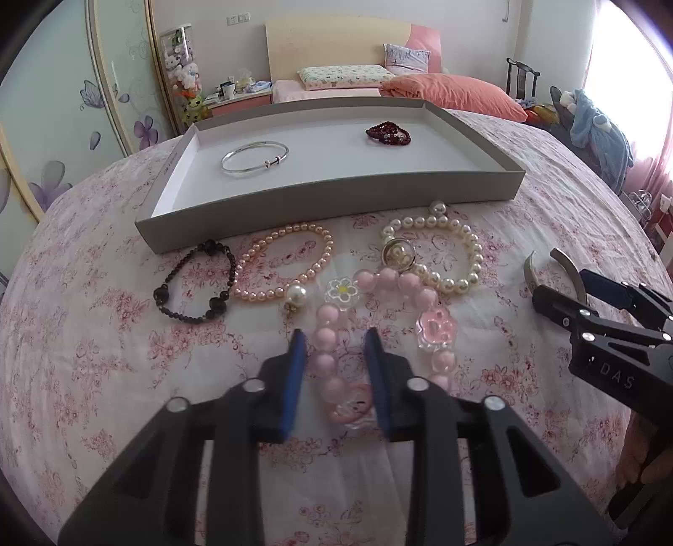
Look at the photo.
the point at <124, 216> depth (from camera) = 7.9 inches
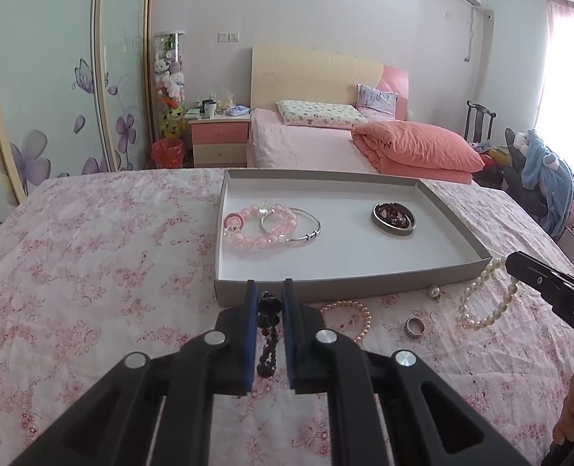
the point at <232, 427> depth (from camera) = 5.3 inches
